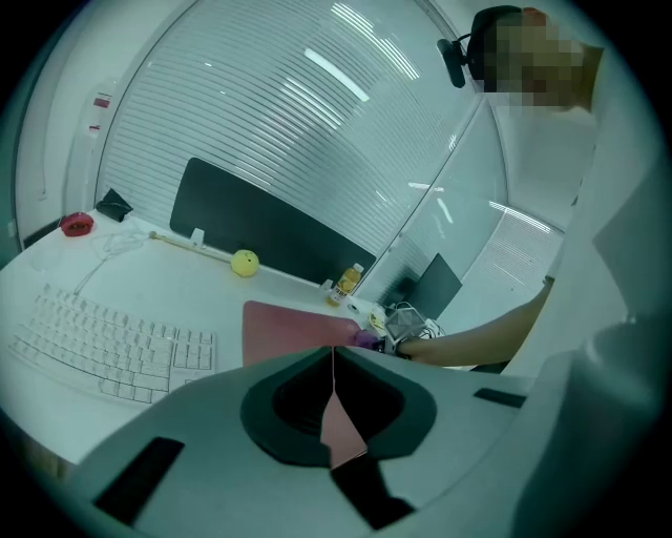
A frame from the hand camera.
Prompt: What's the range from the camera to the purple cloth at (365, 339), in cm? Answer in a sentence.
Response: The depth of the purple cloth at (365, 339) is 46.5 centimeters.

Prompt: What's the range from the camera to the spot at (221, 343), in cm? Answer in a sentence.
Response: The depth of the spot at (221, 343) is 24.5 centimeters.

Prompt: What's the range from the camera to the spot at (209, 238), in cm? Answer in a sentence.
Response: The depth of the spot at (209, 238) is 41.6 centimeters.

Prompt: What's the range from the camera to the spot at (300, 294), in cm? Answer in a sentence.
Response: The depth of the spot at (300, 294) is 55.9 centimeters.

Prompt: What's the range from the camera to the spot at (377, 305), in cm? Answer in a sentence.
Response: The depth of the spot at (377, 305) is 94.2 centimeters.

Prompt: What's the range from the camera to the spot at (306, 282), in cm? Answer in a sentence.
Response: The depth of the spot at (306, 282) is 65.0 centimeters.

